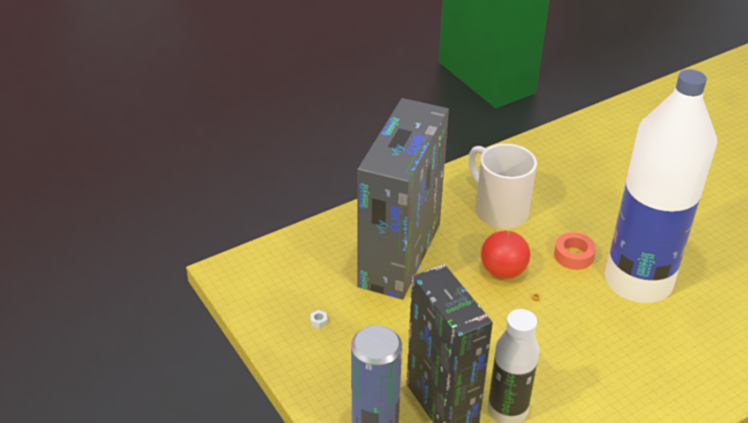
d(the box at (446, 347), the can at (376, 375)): 8 cm.
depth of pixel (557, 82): 283 cm.
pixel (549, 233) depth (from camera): 135 cm.
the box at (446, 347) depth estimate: 101 cm.
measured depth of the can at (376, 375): 102 cm.
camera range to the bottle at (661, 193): 114 cm.
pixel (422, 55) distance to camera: 293 cm.
